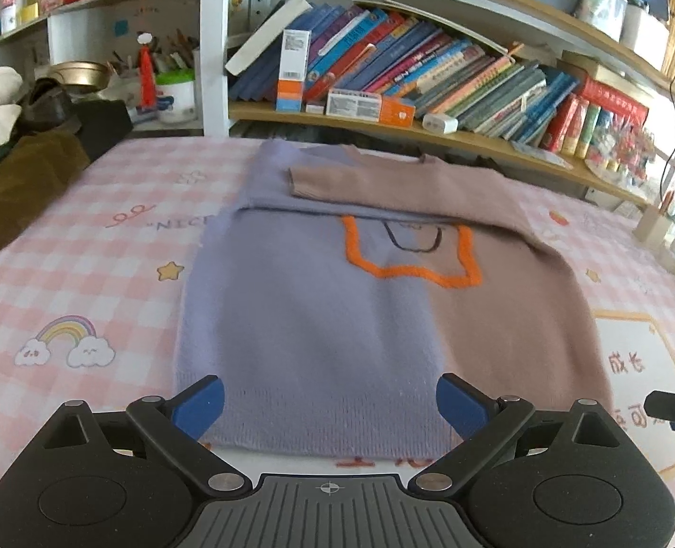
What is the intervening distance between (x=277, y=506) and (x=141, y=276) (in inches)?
11.28

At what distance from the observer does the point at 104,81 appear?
1.714ft

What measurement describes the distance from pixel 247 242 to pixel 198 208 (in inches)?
3.91

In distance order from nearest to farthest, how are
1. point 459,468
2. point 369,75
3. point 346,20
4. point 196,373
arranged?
1. point 459,468
2. point 196,373
3. point 346,20
4. point 369,75

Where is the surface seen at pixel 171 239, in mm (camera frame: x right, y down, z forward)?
(-165, -36, 326)

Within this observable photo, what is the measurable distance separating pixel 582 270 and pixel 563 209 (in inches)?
7.05

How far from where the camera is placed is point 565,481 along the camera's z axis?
0.166 ft

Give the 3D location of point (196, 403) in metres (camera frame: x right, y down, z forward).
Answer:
(-0.046, 0.042, 0.105)

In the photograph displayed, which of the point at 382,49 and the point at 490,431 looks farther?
the point at 382,49

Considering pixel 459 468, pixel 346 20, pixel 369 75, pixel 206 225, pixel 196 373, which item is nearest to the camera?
pixel 459 468

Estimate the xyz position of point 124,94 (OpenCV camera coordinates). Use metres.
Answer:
(-0.443, -0.387, 0.582)

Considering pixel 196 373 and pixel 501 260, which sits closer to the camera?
pixel 196 373

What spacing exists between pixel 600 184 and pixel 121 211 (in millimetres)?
824

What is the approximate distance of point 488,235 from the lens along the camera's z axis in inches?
14.79

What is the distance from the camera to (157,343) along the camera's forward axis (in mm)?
234

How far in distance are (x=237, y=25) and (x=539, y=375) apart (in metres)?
0.751

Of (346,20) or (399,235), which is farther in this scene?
(346,20)

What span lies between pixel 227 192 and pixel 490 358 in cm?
33.4

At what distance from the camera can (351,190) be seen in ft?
1.257

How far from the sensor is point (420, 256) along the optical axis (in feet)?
1.097

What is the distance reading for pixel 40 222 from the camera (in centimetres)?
33.0

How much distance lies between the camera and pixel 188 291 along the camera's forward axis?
0.260m

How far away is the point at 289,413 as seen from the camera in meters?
0.203
